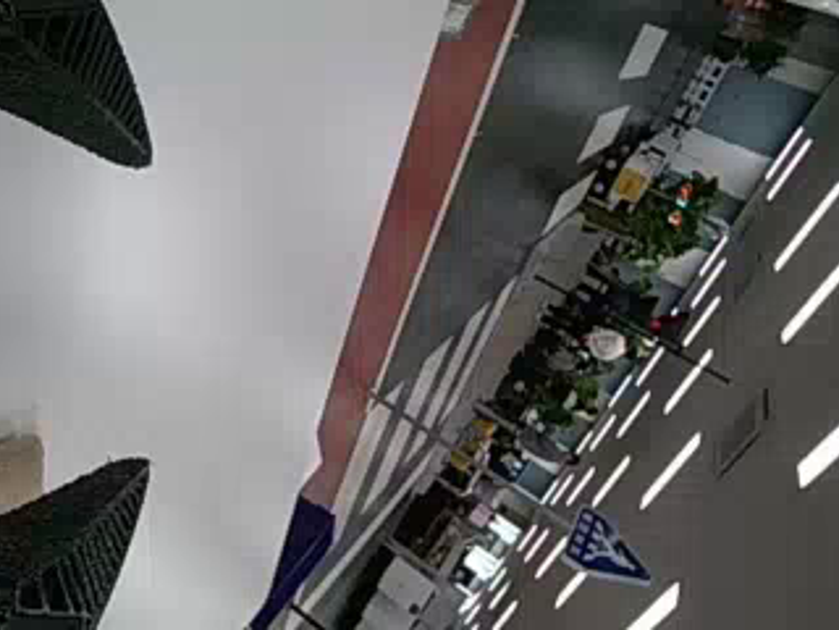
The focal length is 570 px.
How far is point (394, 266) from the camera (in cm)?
336.3
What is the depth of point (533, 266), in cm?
702.5
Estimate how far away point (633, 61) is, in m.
5.945
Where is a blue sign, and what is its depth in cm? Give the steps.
Position in the image: (599, 555)
Endpoints: (572, 533), (647, 570)
Span in the image = √((647 − 572)² + (570 − 533)²) = 84 px
Real span ≈ 45.9 cm
Depth = focal length × real span ÷ span in the image = 570 × 45.9 ÷ 84 = 311.5 cm
